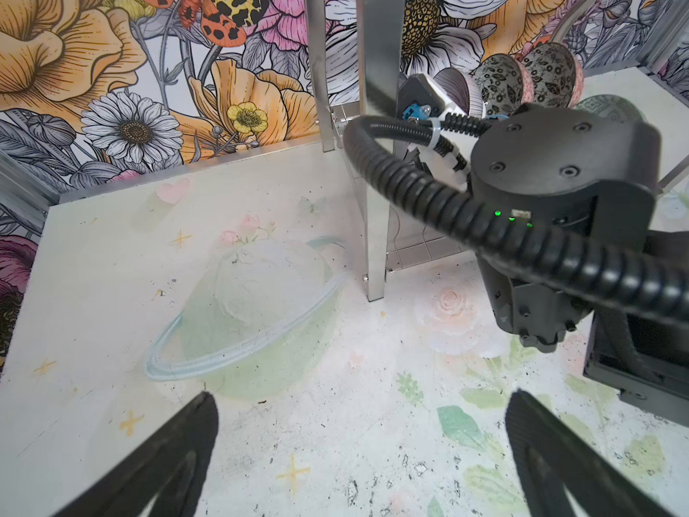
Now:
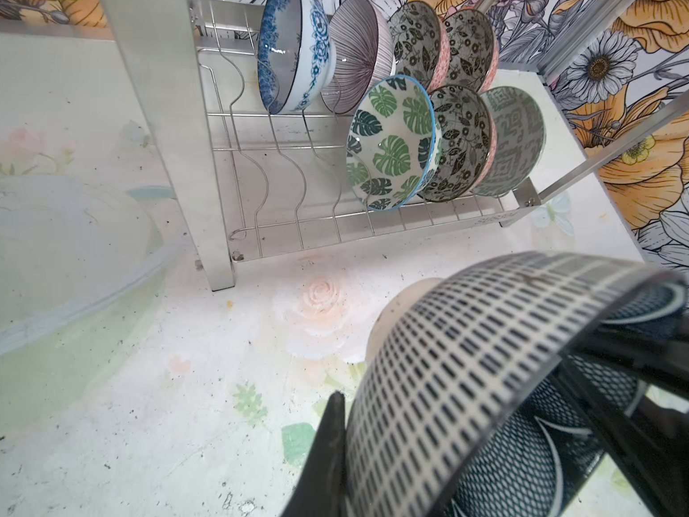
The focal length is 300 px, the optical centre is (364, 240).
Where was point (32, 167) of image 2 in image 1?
[255, 236]
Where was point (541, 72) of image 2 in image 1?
[644, 63]
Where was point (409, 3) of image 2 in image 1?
[489, 58]
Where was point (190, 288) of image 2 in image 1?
[354, 303]
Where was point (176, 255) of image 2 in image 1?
[342, 281]
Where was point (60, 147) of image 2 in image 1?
[267, 221]
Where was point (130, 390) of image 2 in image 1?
[329, 375]
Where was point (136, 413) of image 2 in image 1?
[334, 390]
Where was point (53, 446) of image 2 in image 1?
[291, 409]
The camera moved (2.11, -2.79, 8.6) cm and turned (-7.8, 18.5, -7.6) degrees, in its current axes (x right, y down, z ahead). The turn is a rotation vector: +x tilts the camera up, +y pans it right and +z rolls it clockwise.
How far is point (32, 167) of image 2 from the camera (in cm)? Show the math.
In image 1: (255, 236)
Lens distortion: small
Corrected for the turn = (255, 236) rotated by (7.8, -18.5, 7.6) degrees = (128, 164)
Disparity in x = 128 − 32 = 96 px
Pixels from centre = 128 − 364 = -236 px
Depth = (focal length × move right − pixels from centre × move ahead) / disparity = (300 × 2.11 − (-236) × 8.6) / 96 = (633 − (-2029.6)) / 96 = 2662.6 / 96 = 27.7 cm
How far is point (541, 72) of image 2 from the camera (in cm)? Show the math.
In image 1: (644, 63)
Lens distortion: small, but non-square pixels can throw off triangulation
Depth ≈ 68.5 cm
